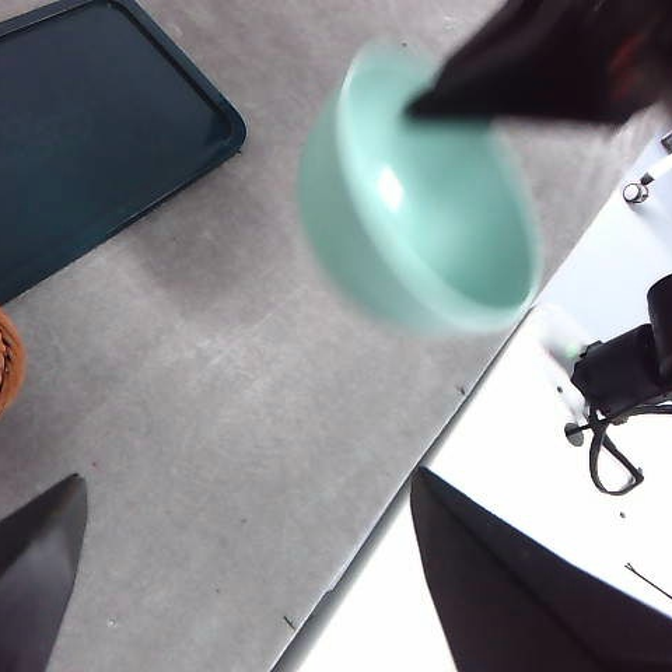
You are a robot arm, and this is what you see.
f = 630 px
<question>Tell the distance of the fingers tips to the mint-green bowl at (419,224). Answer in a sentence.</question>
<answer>I'd put it at 26.2 cm.</answer>
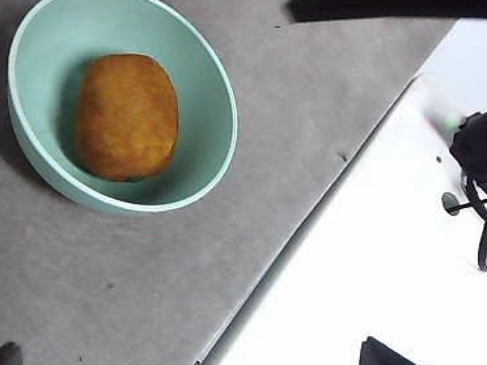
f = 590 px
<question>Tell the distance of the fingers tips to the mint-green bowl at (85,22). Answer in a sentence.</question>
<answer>I'd put it at 24.5 cm.</answer>
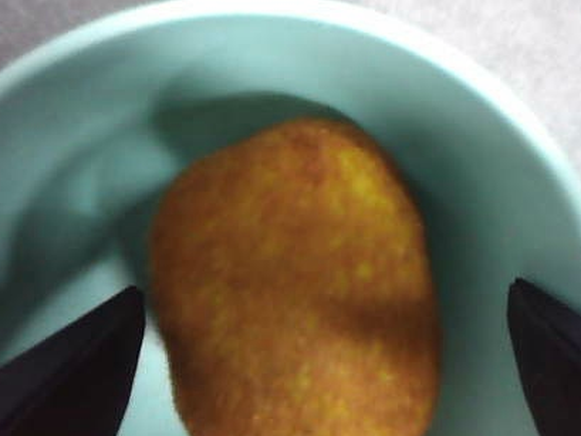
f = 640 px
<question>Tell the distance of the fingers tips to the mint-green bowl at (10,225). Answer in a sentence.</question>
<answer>I'd put it at 6.2 cm.</answer>
